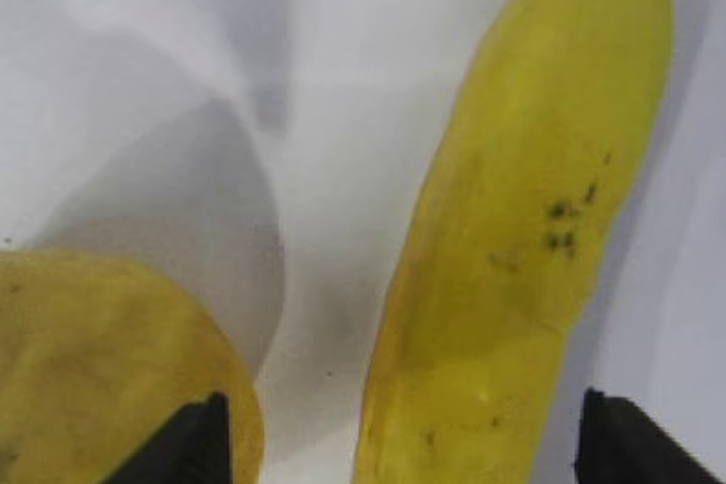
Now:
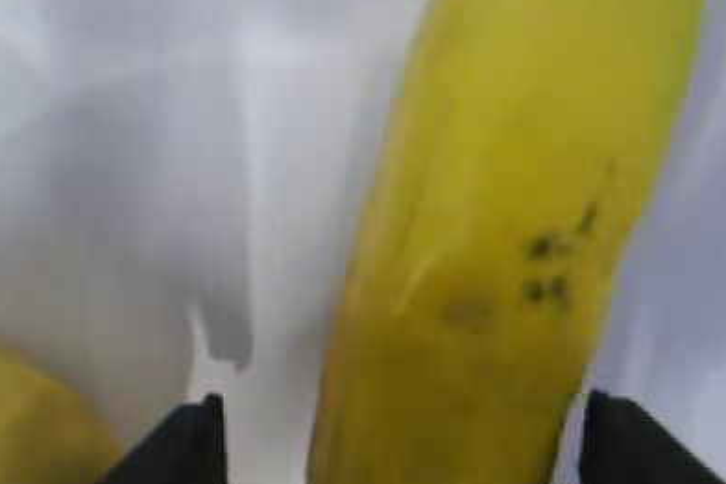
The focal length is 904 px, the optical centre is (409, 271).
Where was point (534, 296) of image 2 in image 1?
[552, 245]
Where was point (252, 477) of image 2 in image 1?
[313, 405]
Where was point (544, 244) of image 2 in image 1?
[560, 209]
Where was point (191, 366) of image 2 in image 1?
[276, 311]
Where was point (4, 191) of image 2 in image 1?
[151, 165]
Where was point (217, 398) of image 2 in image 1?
on the gripper
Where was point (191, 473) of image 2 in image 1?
on the gripper
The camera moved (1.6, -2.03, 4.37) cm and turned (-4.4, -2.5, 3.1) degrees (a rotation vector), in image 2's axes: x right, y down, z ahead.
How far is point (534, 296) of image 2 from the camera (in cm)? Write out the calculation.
Match in image 1: (552, 245)
Lens distortion: small
Without the rotation = (552, 245) rotated by (4.4, 2.5, -3.1) degrees = (590, 166)
Shift in y = 166 - 296 = -130 px
Pixels from centre = 166 - 271 = -105 px
Depth = (focal length × move down - pixels from centre × move ahead) / shift = (904 × (-2.03) - (-105) × 4.37) / (-130) = (-1835.12 - (-458.85)) / (-130) = -1376.27 / (-130) = 10.6 cm
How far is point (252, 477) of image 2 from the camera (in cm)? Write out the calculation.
Match in image 1: (313, 405)
Lens distortion: small
Without the rotation = (313, 405) rotated by (4.4, 2.5, -3.1) degrees = (359, 338)
Shift in y = 338 - 477 = -139 px
Pixels from centre = 338 - 271 = 67 px
Depth = (focal length × move down - pixels from centre × move ahead) / shift = (904 × (-2.03) - 67 × 4.37) / (-139) = (-1835.12 - 292.79) / (-139) = -2127.91 / (-139) = 15.3 cm
